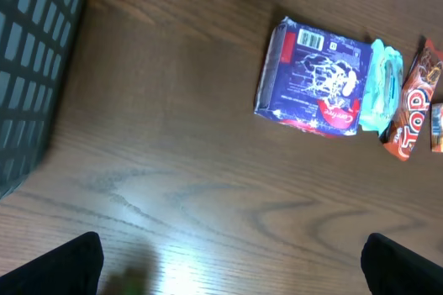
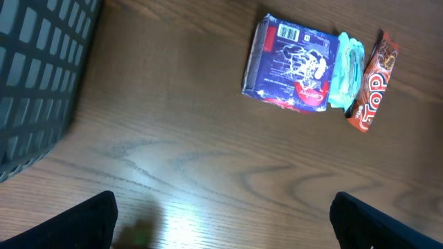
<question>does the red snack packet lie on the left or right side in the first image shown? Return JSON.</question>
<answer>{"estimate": "right"}</answer>
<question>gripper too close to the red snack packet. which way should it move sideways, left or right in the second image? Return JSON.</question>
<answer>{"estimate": "left"}</answer>
